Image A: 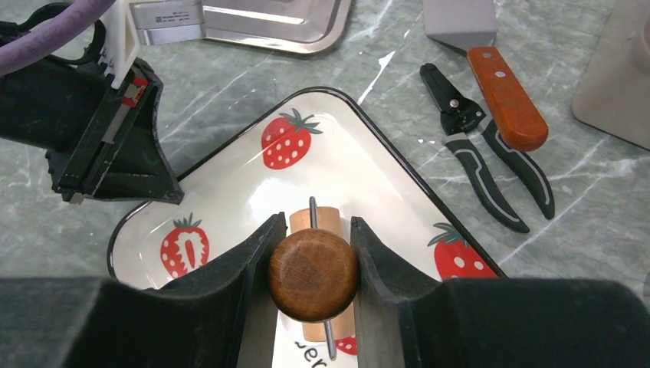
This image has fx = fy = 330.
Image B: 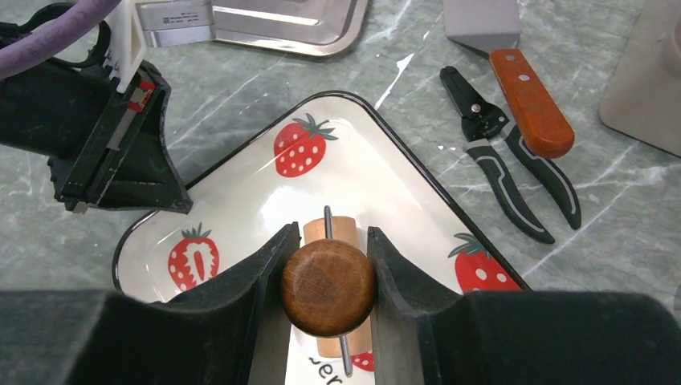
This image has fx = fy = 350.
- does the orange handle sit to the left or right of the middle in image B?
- right
